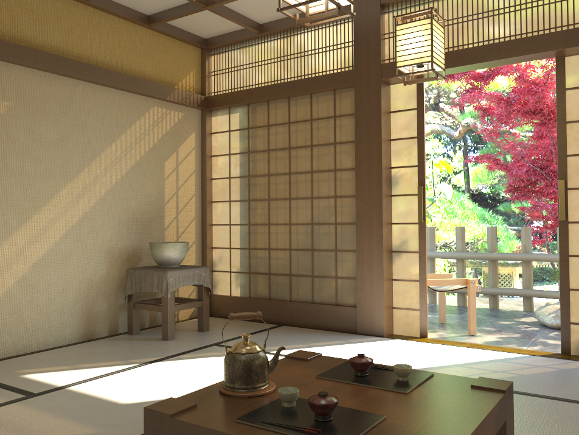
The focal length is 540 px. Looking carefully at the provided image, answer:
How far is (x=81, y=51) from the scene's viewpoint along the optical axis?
4.61m

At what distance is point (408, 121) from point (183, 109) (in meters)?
2.35

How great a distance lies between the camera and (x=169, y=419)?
179cm

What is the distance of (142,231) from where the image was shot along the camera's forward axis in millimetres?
5152

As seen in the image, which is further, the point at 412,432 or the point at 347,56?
the point at 347,56

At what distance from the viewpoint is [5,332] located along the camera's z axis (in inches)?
159

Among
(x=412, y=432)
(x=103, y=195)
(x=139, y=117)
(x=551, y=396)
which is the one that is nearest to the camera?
(x=412, y=432)

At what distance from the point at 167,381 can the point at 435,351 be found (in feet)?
6.62

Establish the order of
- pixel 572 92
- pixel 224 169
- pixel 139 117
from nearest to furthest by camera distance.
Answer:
pixel 572 92 < pixel 139 117 < pixel 224 169

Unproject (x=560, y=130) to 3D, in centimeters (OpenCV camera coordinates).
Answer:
(204, -66, 408)

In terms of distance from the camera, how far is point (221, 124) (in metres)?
5.81

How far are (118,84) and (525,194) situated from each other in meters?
5.26

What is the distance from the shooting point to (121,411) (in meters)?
2.84

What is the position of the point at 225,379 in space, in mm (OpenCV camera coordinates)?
(-242, 614, 2055)

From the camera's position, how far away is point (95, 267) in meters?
4.71

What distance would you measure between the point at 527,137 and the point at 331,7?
28.7ft

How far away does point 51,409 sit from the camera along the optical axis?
113 inches

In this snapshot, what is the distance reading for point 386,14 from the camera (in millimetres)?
4759

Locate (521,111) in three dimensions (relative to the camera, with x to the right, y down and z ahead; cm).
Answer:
(282, -129, 656)

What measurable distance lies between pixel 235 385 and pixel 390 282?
2983 millimetres

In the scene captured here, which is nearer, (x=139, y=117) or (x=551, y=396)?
(x=551, y=396)

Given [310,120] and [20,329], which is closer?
[20,329]

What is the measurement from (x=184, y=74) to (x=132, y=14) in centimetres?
84
